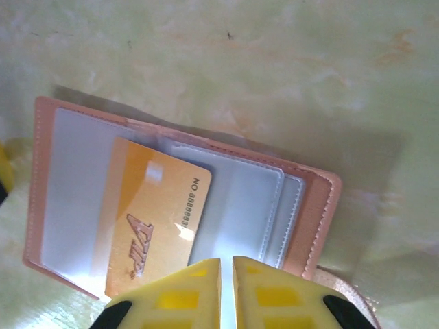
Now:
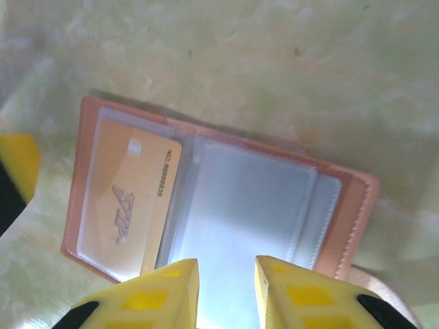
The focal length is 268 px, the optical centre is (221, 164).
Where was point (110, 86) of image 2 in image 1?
[57, 82]
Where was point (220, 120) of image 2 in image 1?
[161, 110]
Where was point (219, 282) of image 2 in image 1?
hidden
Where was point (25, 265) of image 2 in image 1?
out of view
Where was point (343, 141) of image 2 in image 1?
[279, 123]
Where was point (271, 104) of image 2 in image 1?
[209, 90]
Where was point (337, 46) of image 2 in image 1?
[267, 27]
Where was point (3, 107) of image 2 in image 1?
out of view
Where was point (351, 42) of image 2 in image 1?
[280, 23]
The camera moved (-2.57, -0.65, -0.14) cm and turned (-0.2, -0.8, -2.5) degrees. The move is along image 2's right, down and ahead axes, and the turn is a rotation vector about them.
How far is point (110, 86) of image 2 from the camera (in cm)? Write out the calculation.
In image 1: (57, 82)
Lens distortion: small
Corrected for the turn = (57, 82) rotated by (0.2, 0.8, 2.5) degrees = (66, 75)
Disparity in x = 66 - 110 = -44 px
Pixels from centre = 66 - 221 = -155 px
Depth = (focal length * move right - pixels from centre * move ahead) / disparity = (268 * (-2.57) - (-155) * (-0.14)) / (-44) = (-688.76 - 21.7) / (-44) = -710.46 / (-44) = 16.1 cm
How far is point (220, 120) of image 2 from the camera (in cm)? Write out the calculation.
In image 1: (161, 110)
Lens distortion: small
Corrected for the turn = (161, 110) rotated by (0.2, 0.8, 2.5) degrees = (167, 107)
Disparity in x = 167 - 220 = -53 px
Pixels from centre = 167 - 221 = -54 px
Depth = (focal length * move right - pixels from centre * move ahead) / disparity = (268 * (-2.57) - (-54) * (-0.14)) / (-53) = (-688.76 - 7.56) / (-53) = -696.32 / (-53) = 13.1 cm
